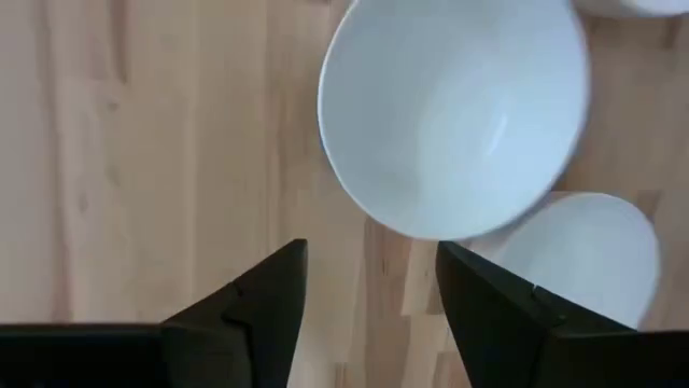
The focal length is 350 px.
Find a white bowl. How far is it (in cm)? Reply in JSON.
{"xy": [453, 87], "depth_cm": 25.7}
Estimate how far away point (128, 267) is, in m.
0.263
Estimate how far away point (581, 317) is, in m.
0.062
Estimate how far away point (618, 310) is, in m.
0.312
